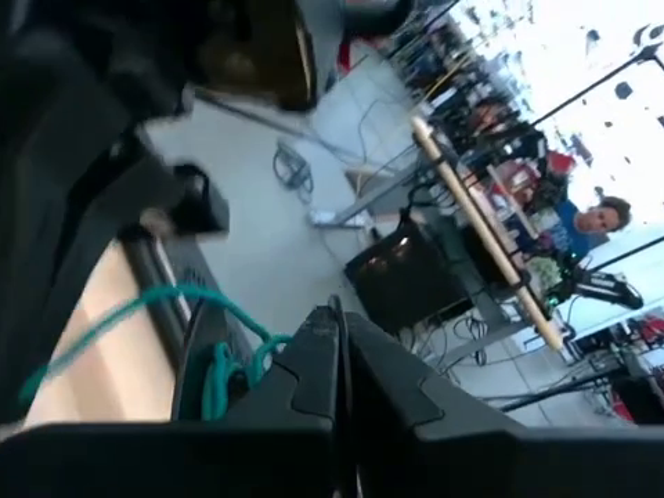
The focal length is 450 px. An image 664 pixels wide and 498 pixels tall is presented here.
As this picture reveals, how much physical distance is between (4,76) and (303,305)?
193.0cm

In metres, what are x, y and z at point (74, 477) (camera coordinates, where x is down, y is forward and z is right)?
(0.018, 0.034, -0.021)

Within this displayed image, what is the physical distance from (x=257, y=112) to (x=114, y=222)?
2725 millimetres

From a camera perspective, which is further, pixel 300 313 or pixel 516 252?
pixel 516 252

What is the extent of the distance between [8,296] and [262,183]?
2230 mm

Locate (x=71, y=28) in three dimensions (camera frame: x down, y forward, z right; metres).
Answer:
(-0.051, 0.099, -0.061)

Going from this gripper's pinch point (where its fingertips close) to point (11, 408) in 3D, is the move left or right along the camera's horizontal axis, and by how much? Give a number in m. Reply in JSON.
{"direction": "left", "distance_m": 0.072}

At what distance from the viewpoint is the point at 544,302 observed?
2.091m

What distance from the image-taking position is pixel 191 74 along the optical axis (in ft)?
0.467

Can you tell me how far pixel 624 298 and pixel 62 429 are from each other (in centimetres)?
278.4

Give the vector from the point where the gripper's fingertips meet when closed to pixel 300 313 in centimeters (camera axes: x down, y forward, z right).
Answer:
(26.2, 183.7, -14.2)

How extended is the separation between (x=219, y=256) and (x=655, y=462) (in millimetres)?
1731

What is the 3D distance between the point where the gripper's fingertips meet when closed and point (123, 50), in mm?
91

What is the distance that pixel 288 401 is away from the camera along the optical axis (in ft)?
0.204

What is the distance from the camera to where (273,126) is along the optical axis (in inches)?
109.02

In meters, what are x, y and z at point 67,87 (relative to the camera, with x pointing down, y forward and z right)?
(-0.037, 0.097, -0.060)

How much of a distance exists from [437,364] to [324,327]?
100.88 inches

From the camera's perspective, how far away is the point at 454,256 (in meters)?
2.274

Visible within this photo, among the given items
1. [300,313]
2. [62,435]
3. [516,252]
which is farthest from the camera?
[516,252]

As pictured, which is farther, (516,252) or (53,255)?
(516,252)

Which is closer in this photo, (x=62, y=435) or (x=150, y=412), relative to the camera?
(x=62, y=435)

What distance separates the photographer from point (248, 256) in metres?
1.851

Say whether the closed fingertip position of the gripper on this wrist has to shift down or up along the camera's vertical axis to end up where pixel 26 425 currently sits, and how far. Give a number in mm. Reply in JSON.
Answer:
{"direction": "down", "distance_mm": 82}

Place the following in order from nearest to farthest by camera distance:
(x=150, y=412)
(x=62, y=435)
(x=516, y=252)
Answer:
(x=62, y=435) < (x=150, y=412) < (x=516, y=252)

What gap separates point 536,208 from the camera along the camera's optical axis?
2.111 metres

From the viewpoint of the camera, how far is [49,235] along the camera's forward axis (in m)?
0.102

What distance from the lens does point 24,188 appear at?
9.4 cm
